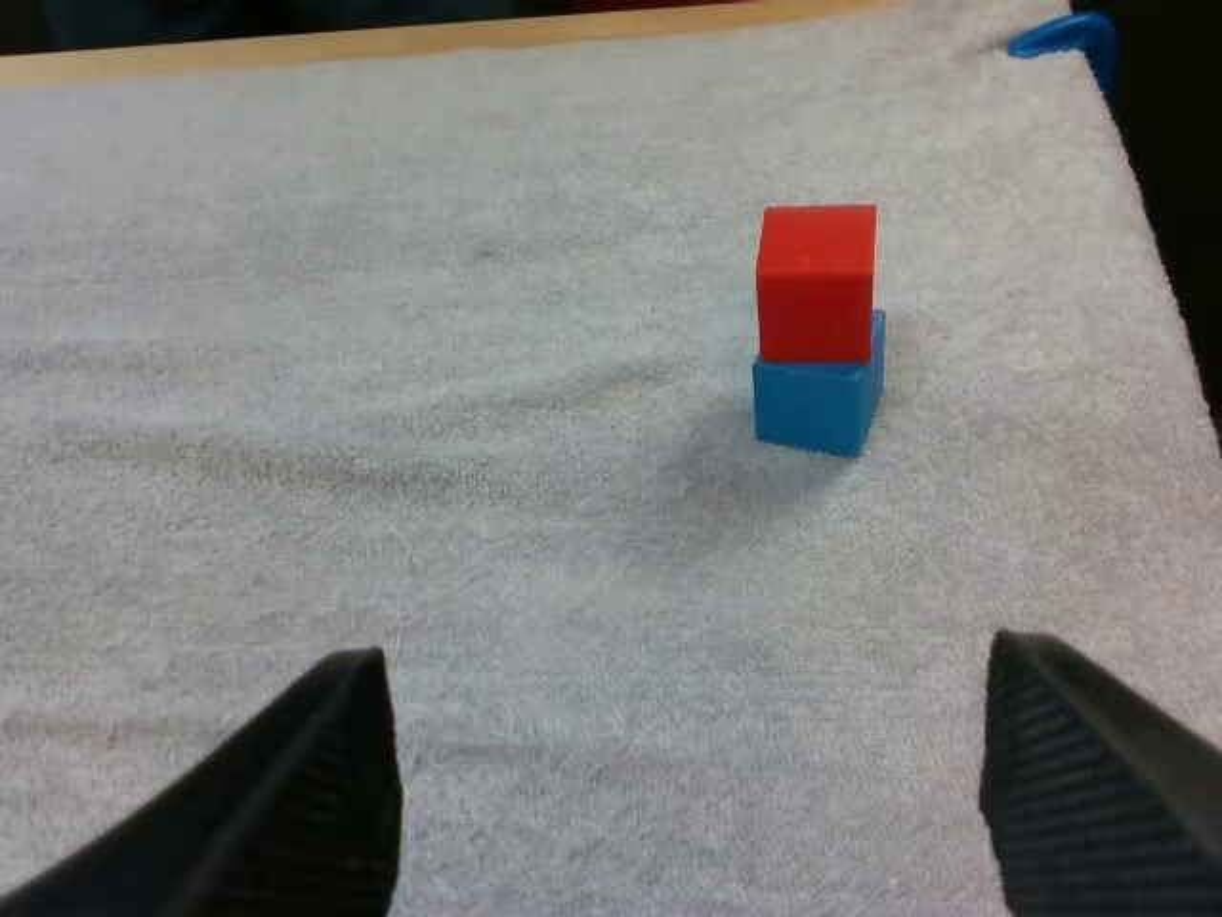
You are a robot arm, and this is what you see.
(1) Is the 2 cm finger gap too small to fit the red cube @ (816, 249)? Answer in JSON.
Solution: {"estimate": true}
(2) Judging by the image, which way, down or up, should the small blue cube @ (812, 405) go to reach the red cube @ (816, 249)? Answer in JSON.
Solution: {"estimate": "up"}
